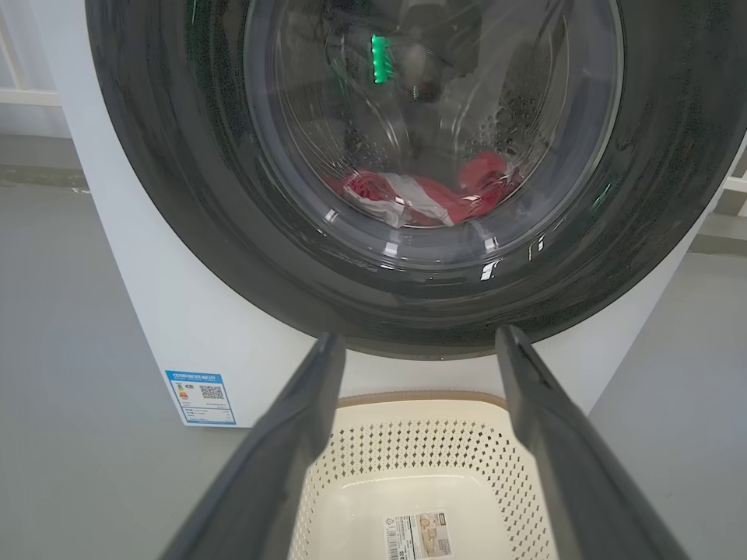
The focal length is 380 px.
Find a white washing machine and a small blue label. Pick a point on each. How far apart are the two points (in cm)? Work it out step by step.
White washing machine: pixel (403, 173), depth: about 43.4 cm
Small blue label: pixel (199, 387), depth: about 45.4 cm
Difference across the image: about 35.4 cm
Depth difference = 45.4 - 43.4 = 2.0 cm
Distance = sqrt(difference across the image^2 + depth difference^2) = sqrt(35.4^2 + 2.0^2) = 35.5 cm
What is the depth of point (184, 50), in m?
0.251
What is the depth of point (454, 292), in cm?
36.5
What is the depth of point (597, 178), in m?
0.321
